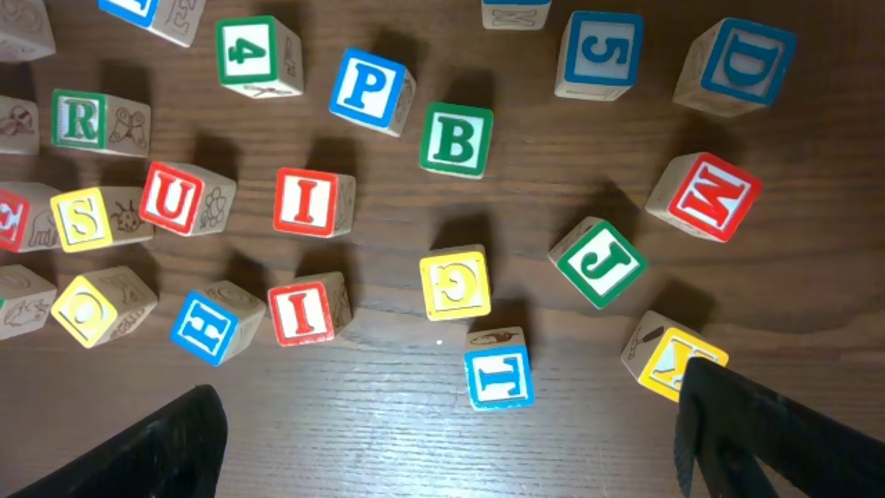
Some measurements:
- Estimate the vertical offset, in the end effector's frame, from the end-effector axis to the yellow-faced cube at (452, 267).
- You'd move 0.9 inches down.
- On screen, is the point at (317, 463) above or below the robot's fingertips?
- In the image, the point at (317, 463) is below the robot's fingertips.
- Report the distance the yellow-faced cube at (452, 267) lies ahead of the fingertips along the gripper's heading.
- 4.5 inches forward.
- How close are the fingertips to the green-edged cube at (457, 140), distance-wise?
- Estimated at 5.3 inches.
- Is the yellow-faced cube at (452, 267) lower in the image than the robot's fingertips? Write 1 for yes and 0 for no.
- 0.
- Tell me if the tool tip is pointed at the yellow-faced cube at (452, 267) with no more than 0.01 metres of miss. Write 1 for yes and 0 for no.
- 0
